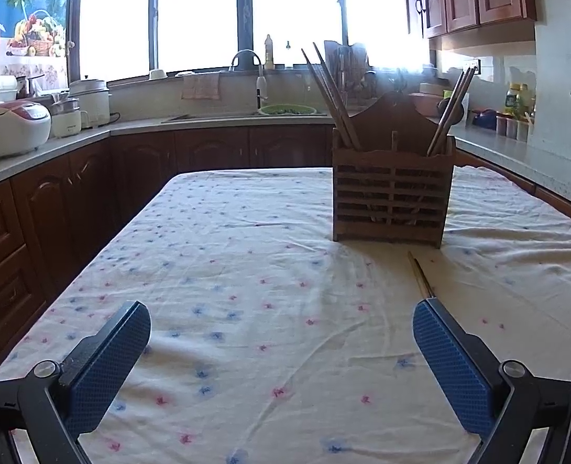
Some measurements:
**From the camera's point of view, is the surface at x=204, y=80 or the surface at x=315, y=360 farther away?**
The more distant is the surface at x=204, y=80.

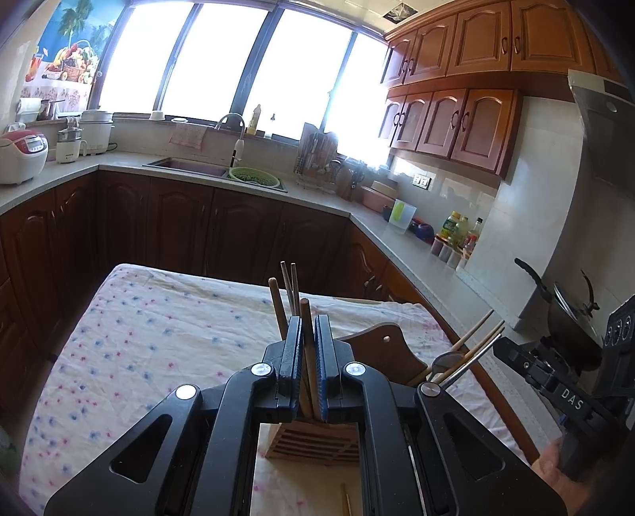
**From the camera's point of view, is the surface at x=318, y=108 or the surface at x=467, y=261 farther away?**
The more distant is the surface at x=318, y=108.

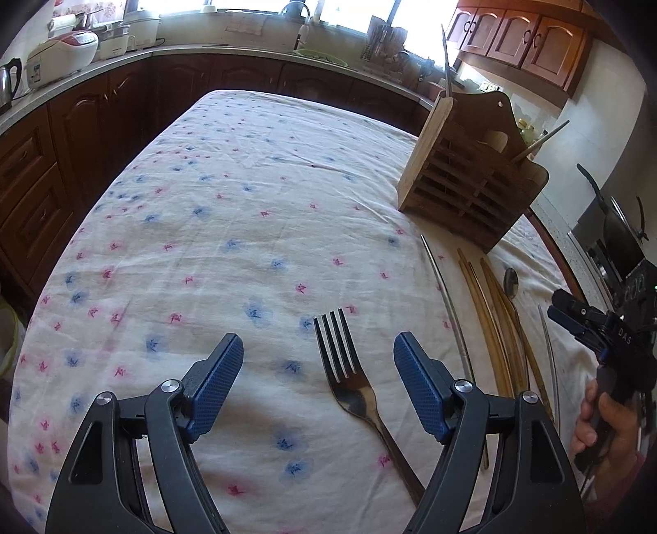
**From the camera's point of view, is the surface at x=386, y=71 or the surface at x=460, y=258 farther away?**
The more distant is the surface at x=386, y=71.

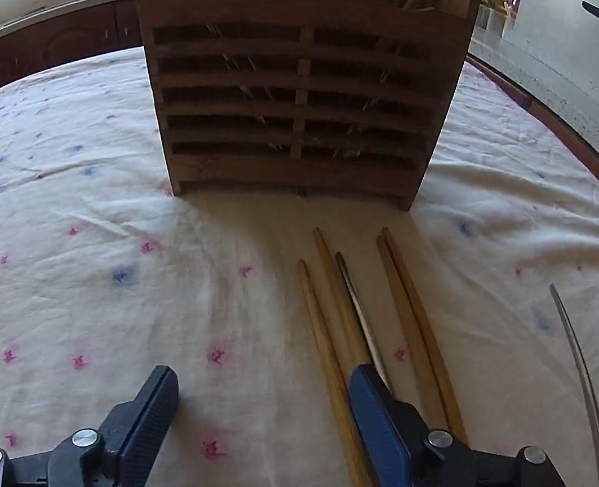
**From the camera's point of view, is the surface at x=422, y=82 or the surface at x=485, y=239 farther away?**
The more distant is the surface at x=485, y=239.

